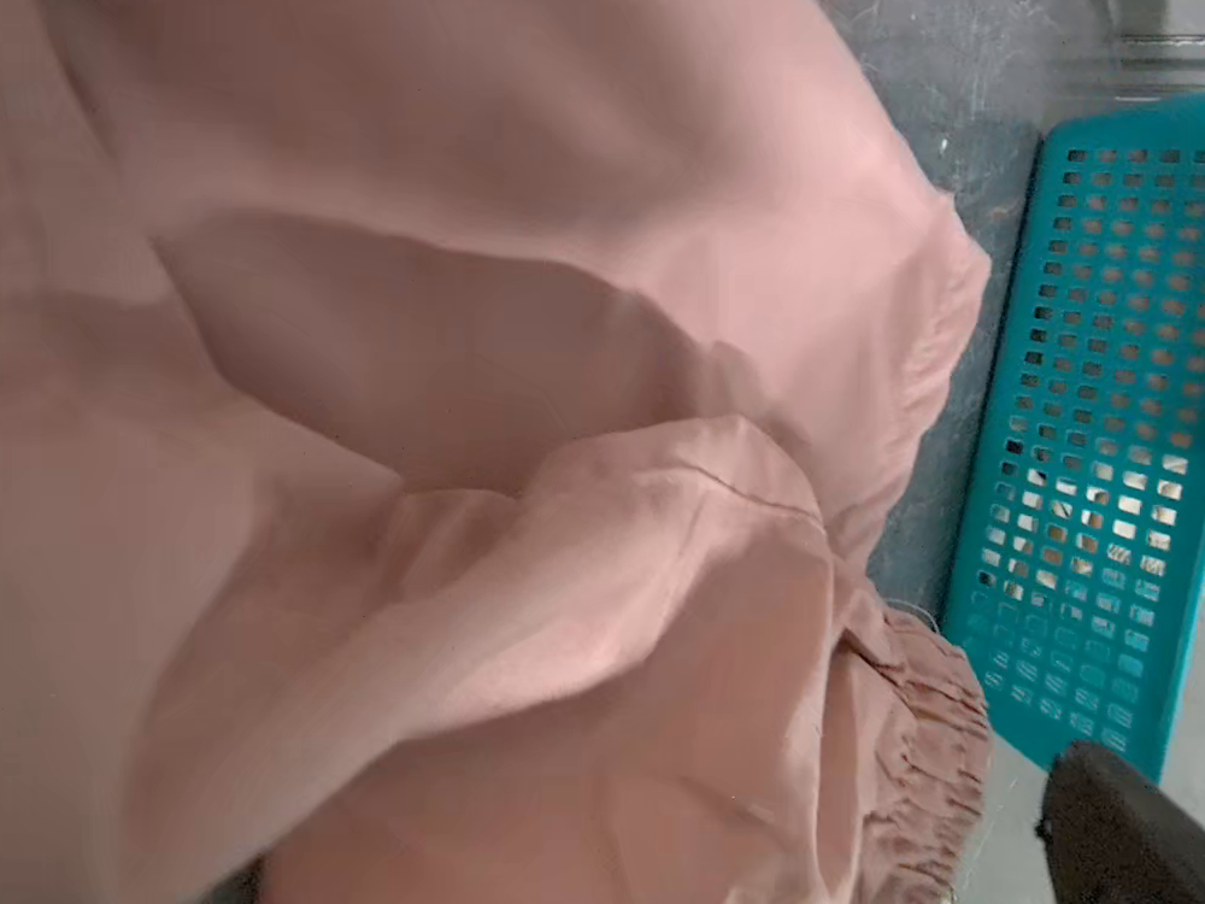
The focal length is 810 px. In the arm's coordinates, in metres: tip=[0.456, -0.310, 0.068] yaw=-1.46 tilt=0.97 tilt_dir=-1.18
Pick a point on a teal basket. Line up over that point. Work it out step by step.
Teal basket: at (1120, 388)
Where the gripper would land: (382, 666)
Gap right in the image ≈ 0.342 m
Gap up in the image ≈ -0.030 m (as if seen from straight overhead; perspective puts the point's pixel above the landing spot)
Image right, in the arm's axes = (cos(yaw), sin(yaw)) = (cos(-1.46), sin(-1.46)) = (0.111, -0.994)
Image up, in the arm's axes = (-sin(yaw), cos(yaw)) = (0.994, 0.111)
Move = gap right * image right + gap up * image up = 0.342 * (0.111, -0.994) + (-0.030) * (0.994, 0.111) = (0.008, -0.343) m
New position = tip + move = (0.456, -0.310) + (0.008, -0.343) = (0.464, -0.653) m
Distance to move = sqrt(0.008^2 + (-0.343)^2) = 0.343 m
Lined up already (within 0.02 m)? 0.343 >= 0.02, so no
